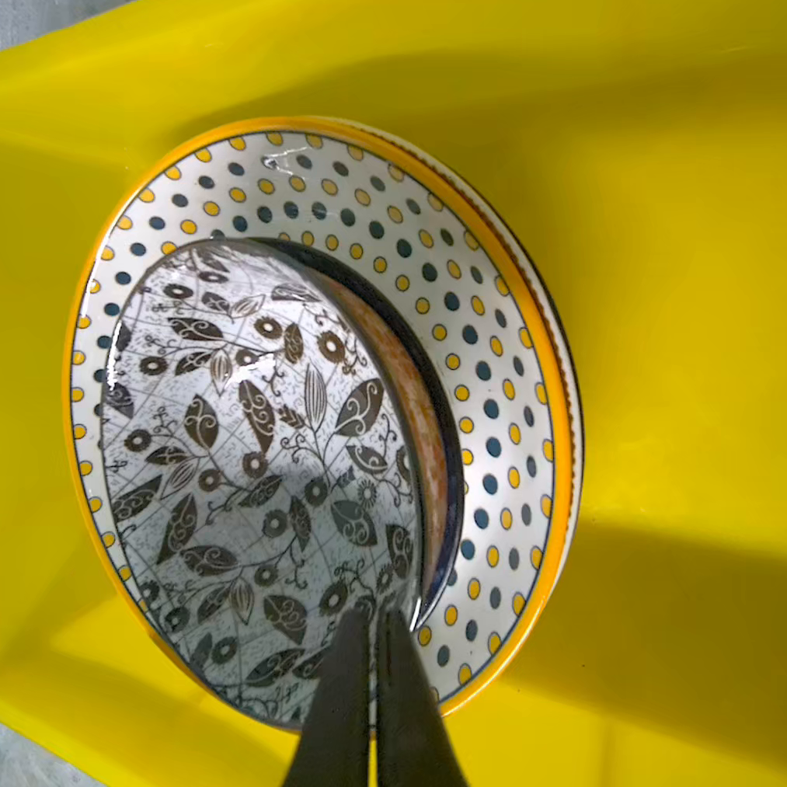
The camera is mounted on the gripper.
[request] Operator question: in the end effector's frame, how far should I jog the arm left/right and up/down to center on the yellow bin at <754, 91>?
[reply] 11.7 cm to the right / 7.9 cm up.
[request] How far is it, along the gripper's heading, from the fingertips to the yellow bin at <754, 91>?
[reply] 10.8 cm.
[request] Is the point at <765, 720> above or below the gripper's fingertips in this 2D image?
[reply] Below.
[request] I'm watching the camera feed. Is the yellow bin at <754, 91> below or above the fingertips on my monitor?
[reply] Above.
